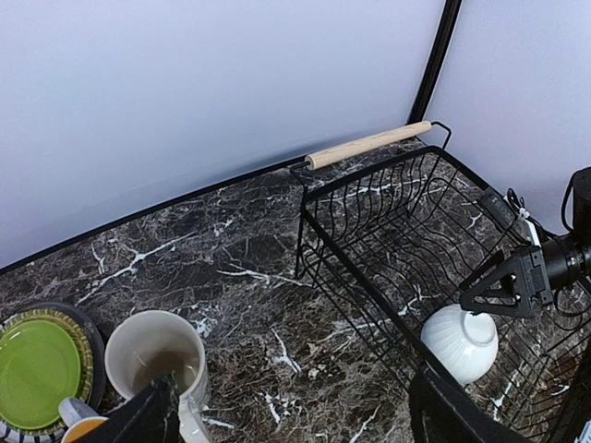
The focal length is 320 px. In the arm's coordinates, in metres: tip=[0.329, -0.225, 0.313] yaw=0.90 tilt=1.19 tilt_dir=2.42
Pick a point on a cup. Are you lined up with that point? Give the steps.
Cup: pixel (154, 343)
Going straight down, the gripper lands: below the picture
Gap right in the picture ≈ -0.121 m
Gap up in the picture ≈ 0.089 m
Picture right, in the arm's axes = (cos(yaw), sin(yaw)) = (cos(0.90), sin(0.90)) = (0.622, 0.783)
Picture up, in the arm's axes = (-sin(yaw), cos(yaw)) = (-0.783, 0.622)
Move = gap right × picture right + gap up × picture up = -0.121 × (0.622, 0.783) + 0.089 × (-0.783, 0.622) = (-0.145, -0.039) m
New position = tip + move = (0.329, -0.225) + (-0.145, -0.039) = (0.184, -0.264) m
Length of the move = √((-0.145)² + (-0.039)²) = 0.150 m
Lined up (within 0.02 m)? 0.150 ≥ 0.02, so no
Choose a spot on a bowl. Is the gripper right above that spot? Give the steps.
Bowl: pixel (460, 337)
Going straight down, the gripper lands: below the picture
Gap right in the picture ≈ 0.227 m
Gap up in the picture ≈ 0.101 m
Picture right, in the arm's axes = (cos(yaw), sin(yaw)) = (cos(0.90), sin(0.90)) = (0.622, 0.783)
Picture up, in the arm's axes = (-sin(yaw), cos(yaw)) = (-0.783, 0.622)
Move = gap right × picture right + gap up × picture up = 0.227 × (0.622, 0.783) + 0.101 × (-0.783, 0.622) = (0.062, 0.241) m
New position = tip + move = (0.329, -0.225) + (0.062, 0.241) = (0.391, 0.016) m
Length of the move = √(0.062² + 0.241²) = 0.249 m
Lined up (within 0.02 m)? 0.249 ≥ 0.02, so no
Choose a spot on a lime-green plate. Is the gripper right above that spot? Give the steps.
Lime-green plate: pixel (40, 357)
Going straight down, the gripper lands: below the picture
Gap right in the picture ≈ -0.292 m
Gap up in the picture ≈ 0.054 m
Picture right, in the arm's axes = (cos(yaw), sin(yaw)) = (cos(0.90), sin(0.90)) = (0.622, 0.783)
Picture up, in the arm's axes = (-sin(yaw), cos(yaw)) = (-0.783, 0.622)
Move = gap right × picture right + gap up × picture up = -0.292 × (0.622, 0.783) + 0.054 × (-0.783, 0.622) = (-0.224, -0.195) m
New position = tip + move = (0.329, -0.225) + (-0.224, -0.195) = (0.105, -0.420) m
Length of the move = √((-0.224)² + (-0.195)²) = 0.297 m
Lined up (within 0.02 m)? 0.297 ≥ 0.02, so no
